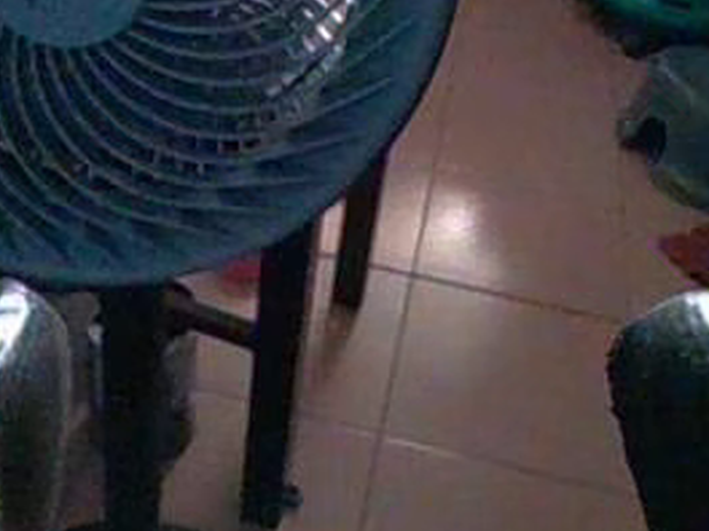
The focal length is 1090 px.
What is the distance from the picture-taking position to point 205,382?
1057mm

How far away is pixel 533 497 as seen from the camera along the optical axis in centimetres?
102.2

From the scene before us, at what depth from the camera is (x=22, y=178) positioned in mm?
383

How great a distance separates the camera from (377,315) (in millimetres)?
1184

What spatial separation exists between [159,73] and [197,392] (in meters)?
0.715

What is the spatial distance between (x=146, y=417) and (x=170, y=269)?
0.278 m

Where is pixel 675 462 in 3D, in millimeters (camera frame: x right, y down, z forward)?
(26, 16, 91)

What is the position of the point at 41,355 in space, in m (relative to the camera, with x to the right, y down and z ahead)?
(-0.027, 0.008, 0.090)

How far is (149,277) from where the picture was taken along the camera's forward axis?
15.31 inches

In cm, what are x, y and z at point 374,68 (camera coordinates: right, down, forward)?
(0.6, -6.5, 36.2)

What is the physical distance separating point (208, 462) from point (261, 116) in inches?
26.23

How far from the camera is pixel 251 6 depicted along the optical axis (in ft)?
1.158

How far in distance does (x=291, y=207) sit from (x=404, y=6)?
78 millimetres

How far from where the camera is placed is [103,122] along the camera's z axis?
14.58 inches

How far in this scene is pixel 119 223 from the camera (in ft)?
1.258

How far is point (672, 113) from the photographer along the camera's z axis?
1465 mm
